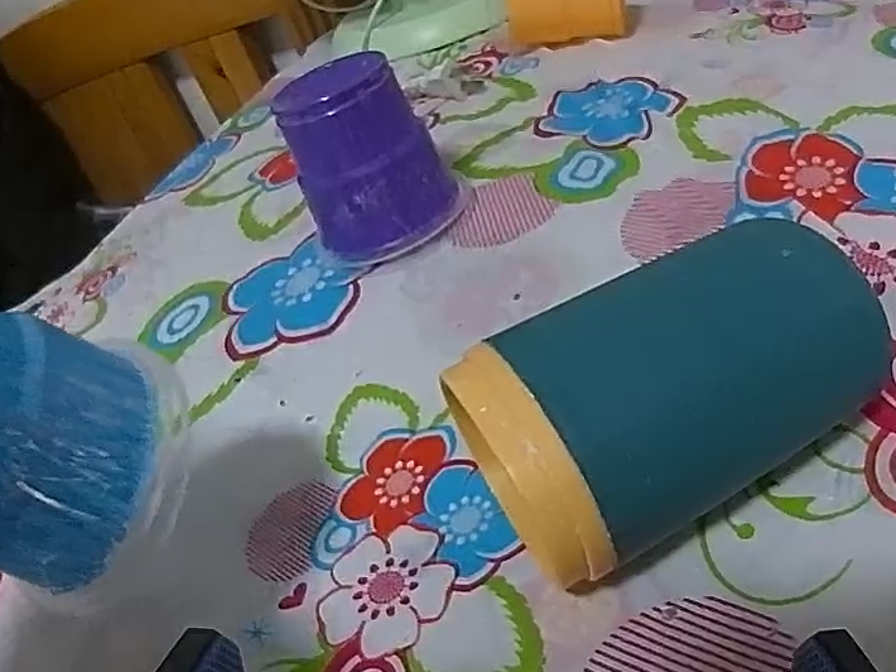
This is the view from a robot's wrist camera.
Q1. With +z pointing forward from the camera, does the purple cup at x=377, y=183 have the greater z coordinate compared with the blue cup at x=54, y=485? Return JSON.
A1. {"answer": "yes"}

Q2. To help someone find the purple cup at x=377, y=183, should I tell them to look right of the blue cup at x=54, y=485 in the image? Return JSON.
A2. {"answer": "yes"}

Q3. Which is horizontally closer to the left edge of the image, the purple cup at x=377, y=183 or the blue cup at x=54, y=485? Return JSON.
A3. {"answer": "the blue cup"}

Q4. In pixel coordinates where y counts downward from the top row, which of the blue cup at x=54, y=485 or the purple cup at x=377, y=183 has the smaller y value? Return JSON.
A4. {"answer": "the purple cup"}

